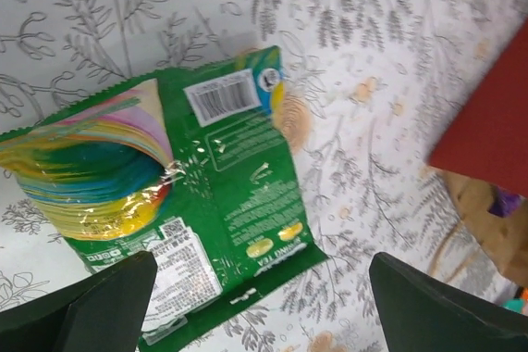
Increasing the gripper's distance from the green packet @ [170, 164] requires a lateral move to the right.
Decreasing the gripper's distance from the purple packet @ [507, 201] requires a lateral move to the right.
From the floral cloth @ [384, 64], the jaws are off to the left as seen in the photo.
Best lateral move for the gripper to line up with the barcode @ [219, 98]: left.
the depth move for the barcode to reach the purple packet @ [507, 201], relative to the camera, is farther
versus the green packet @ [170, 164], the floral cloth @ [384, 64] in camera depth: farther
Vertical direction of the green packet @ [170, 164] from the floral cloth @ [384, 64] in the frame: down
